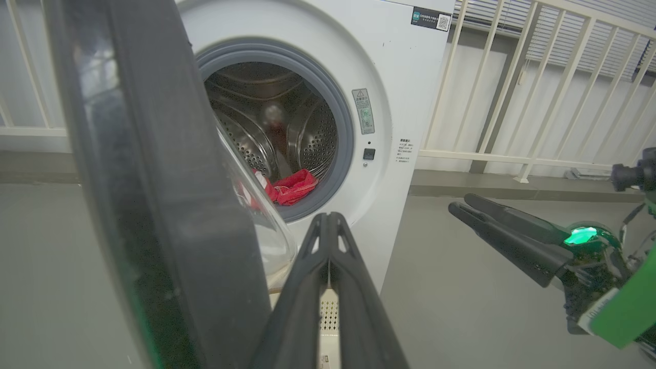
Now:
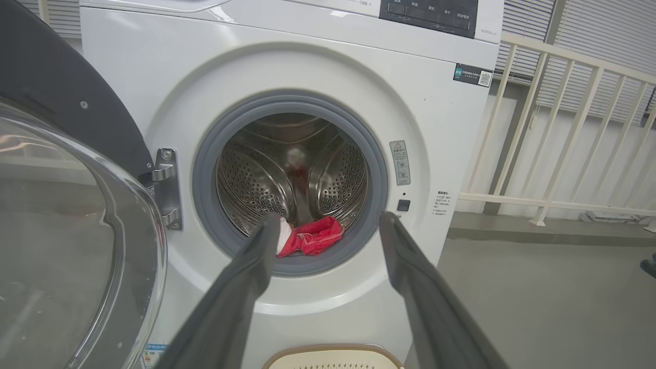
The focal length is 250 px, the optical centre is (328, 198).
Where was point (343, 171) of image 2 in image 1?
[322, 128]
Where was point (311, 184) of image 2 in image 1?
[290, 142]
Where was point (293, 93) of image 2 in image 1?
[253, 42]
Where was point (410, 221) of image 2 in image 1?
[376, 169]
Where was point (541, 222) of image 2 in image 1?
[524, 179]
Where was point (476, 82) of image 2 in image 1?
[435, 26]
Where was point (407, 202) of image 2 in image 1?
[372, 150]
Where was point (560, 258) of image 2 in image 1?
[539, 212]
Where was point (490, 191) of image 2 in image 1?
[476, 150]
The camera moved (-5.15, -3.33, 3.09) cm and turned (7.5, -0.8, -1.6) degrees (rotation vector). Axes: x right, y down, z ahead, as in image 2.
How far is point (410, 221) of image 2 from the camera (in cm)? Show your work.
Match in image 1: (376, 169)
Lens distortion: small
With the camera's turn undone = (376, 169) rotated by (-7.5, 0.8, 1.6) degrees = (380, 203)
Parallax in x = 380 - 410 = -30 px
Pixels from centre = 380 - 328 = 52 px
Depth = (focal length * move right - pixels from centre * move ahead) / parallax = (250 * (-5.15) - 52 * 3.09) / (-30) = (-1287.5 - 160.68) / (-30) = -1448.18 / (-30) = 48.3 cm
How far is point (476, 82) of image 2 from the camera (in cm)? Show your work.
Match in image 1: (435, 26)
Lens distortion: small
With the camera's turn undone = (435, 26) rotated by (-7.5, 0.8, 1.6) degrees = (435, 72)
Parallax in x = 435 - 476 = -41 px
Pixels from centre = 435 - 328 = 107 px
Depth = (focal length * move right - pixels from centre * move ahead) / parallax = (250 * (-5.15) - 107 * 3.09) / (-41) = (-1287.5 - 330.63) / (-41) = -1618.13 / (-41) = 39.5 cm
